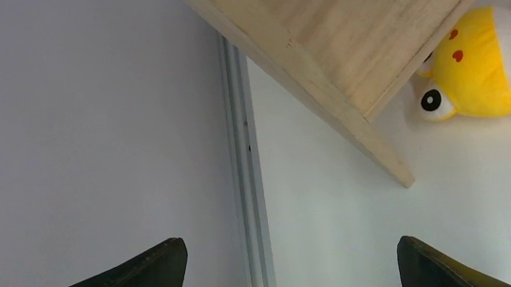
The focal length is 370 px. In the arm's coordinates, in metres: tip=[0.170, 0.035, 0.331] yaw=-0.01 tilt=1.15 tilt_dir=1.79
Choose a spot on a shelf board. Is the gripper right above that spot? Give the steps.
Shelf board: pixel (341, 36)
Where the gripper would land: (422, 269)
Offset right in the picture ≈ -0.009 m
Offset up in the picture ≈ 0.163 m
Picture right, in the arm's axes = (cos(yaw), sin(yaw)) = (cos(-0.01), sin(-0.01)) = (1.000, -0.010)
Picture up, in the arm's axes = (-sin(yaw), cos(yaw)) = (0.010, 1.000)
Move = offset right × picture right + offset up × picture up = -0.009 × (1.000, -0.010) + 0.163 × (0.010, 1.000) = (-0.007, 0.163) m
New position = tip + move = (0.170, 0.035) + (-0.007, 0.163) = (0.163, 0.198) m
Distance to move = √((-0.007)² + 0.163²) = 0.163 m
Lined up (within 0.02 m)? 0.163 ≥ 0.02, so no
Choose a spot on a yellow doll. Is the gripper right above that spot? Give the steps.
Yellow doll: pixel (484, 67)
Where the gripper would land: (422, 269)
Offset right in the picture ≈ 0.085 m
Offset up in the picture ≈ 0.184 m
Picture right, in the arm's axes = (cos(yaw), sin(yaw)) = (cos(-0.01), sin(-0.01)) = (1.000, -0.010)
Picture up, in the arm's axes = (-sin(yaw), cos(yaw)) = (0.010, 1.000)
Move = offset right × picture right + offset up × picture up = 0.085 × (1.000, -0.010) + 0.184 × (0.010, 1.000) = (0.087, 0.183) m
New position = tip + move = (0.170, 0.035) + (0.087, 0.183) = (0.257, 0.218) m
Distance to move = √(0.087² + 0.183²) = 0.203 m
Lined up (within 0.02 m)? 0.203 ≥ 0.02, so no
